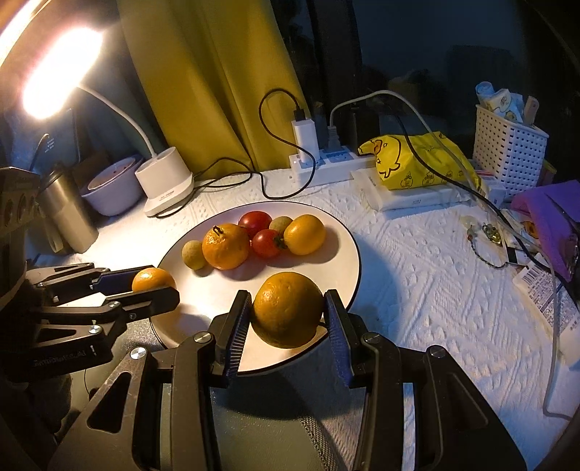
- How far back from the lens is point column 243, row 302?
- Looks like 0.11 m.
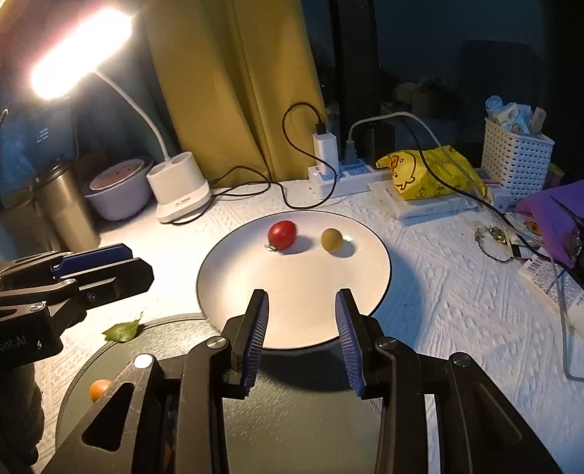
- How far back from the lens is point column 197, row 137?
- Looks like 0.38 m.
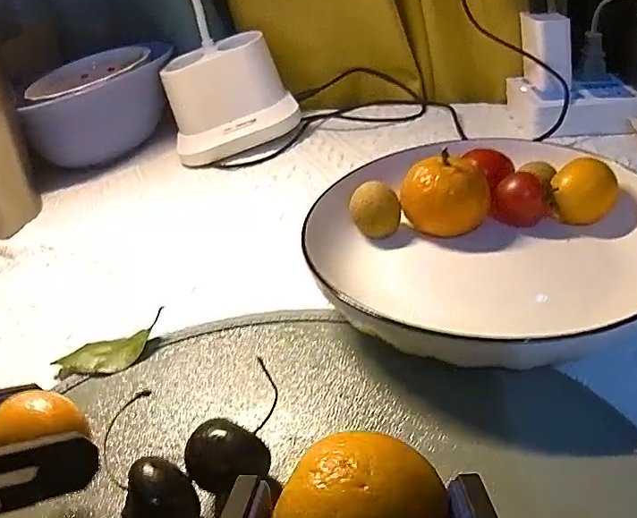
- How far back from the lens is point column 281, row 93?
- Looks like 0.46 m.
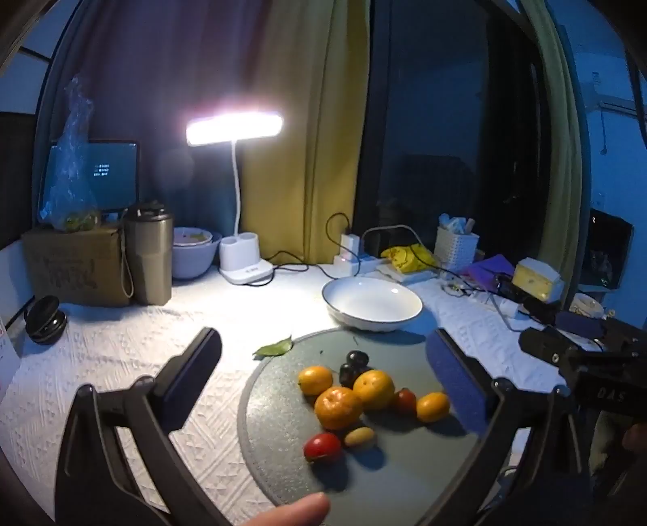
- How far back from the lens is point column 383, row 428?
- Looks like 0.20 m.
